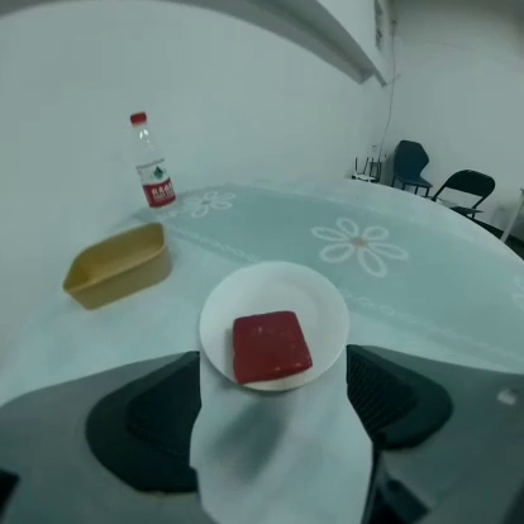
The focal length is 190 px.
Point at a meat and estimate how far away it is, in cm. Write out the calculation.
Pixel: (271, 348)
Opposite edges: (232, 352), (305, 341)
Size in pixels = sqrt((305 - 232)^2 + (352 - 341)^2) = 74 px
Actual size: about 6.2 cm
Depth = focal length * actual size / size in pixels = 190 * 6.2 / 74 = 15.9 cm
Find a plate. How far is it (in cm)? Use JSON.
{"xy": [279, 279], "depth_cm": 23.6}
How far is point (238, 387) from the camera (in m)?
0.145
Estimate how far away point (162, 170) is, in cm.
34.0
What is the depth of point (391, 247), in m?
0.283
